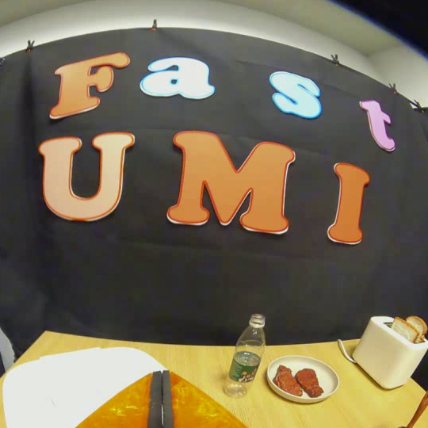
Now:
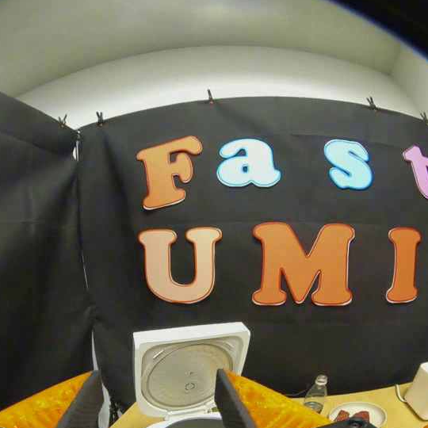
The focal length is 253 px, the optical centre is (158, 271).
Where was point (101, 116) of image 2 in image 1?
[31, 44]
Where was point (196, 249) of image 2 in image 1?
[103, 157]
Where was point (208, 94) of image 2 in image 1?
[153, 23]
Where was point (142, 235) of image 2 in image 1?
[43, 146]
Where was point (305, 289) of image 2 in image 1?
[232, 209]
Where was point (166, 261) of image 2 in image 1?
[66, 172]
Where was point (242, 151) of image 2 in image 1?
[174, 67]
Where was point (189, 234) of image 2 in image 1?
[97, 140]
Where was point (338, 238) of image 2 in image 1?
[275, 157]
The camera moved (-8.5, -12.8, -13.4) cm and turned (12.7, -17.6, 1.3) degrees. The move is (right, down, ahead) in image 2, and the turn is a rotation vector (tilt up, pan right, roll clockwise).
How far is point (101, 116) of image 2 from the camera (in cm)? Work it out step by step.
Same point in image 1: (31, 44)
Lens distortion: too large to triangulate
Depth by eye: about 101.3 cm
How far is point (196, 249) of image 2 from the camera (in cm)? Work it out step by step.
Same point in image 1: (103, 157)
Lens distortion: too large to triangulate
Depth by eye: about 88.5 cm
